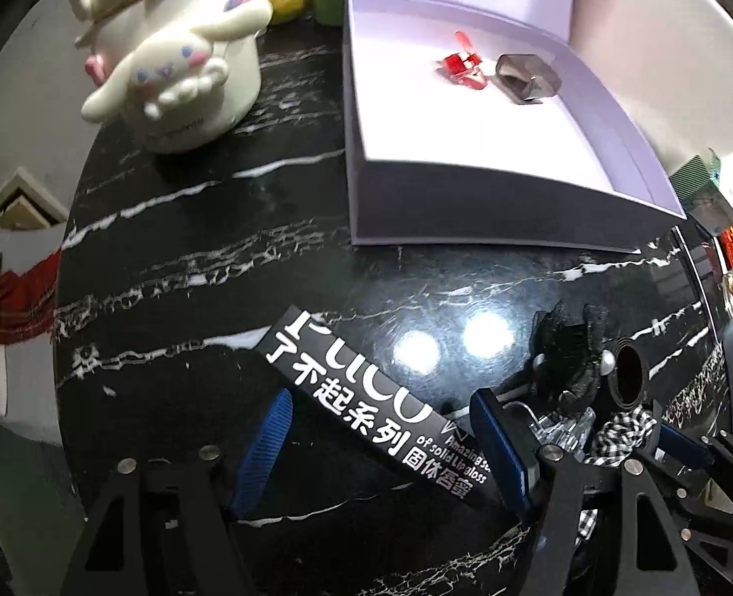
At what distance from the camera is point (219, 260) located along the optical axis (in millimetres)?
143

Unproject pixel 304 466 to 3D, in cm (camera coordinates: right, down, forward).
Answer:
(-2.8, 7.3, 11.7)

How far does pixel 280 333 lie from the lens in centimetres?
12.8

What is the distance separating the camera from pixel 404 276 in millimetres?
147

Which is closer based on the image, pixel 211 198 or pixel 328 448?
pixel 328 448

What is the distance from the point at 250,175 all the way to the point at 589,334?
0.635 feet

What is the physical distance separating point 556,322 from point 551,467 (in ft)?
0.294

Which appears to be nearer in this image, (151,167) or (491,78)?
(151,167)

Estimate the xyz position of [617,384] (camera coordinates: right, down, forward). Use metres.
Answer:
(0.127, 0.043, 0.112)

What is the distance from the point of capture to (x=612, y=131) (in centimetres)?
16.8

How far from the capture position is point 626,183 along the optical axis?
168 mm

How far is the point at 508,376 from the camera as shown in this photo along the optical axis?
135mm

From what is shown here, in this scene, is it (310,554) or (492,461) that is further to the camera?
(310,554)

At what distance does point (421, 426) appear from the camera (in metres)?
0.118

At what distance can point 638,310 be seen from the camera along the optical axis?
155 mm

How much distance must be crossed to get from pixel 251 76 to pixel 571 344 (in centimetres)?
23.1

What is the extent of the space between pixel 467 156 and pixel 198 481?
0.207 meters

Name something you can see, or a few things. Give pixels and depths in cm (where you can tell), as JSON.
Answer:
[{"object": "white cartoon-dog kettle", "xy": [180, 73]}, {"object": "long black lip-gloss box", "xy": [374, 402], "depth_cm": 11.9}, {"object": "black marble table", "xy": [205, 272], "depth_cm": 14.0}]
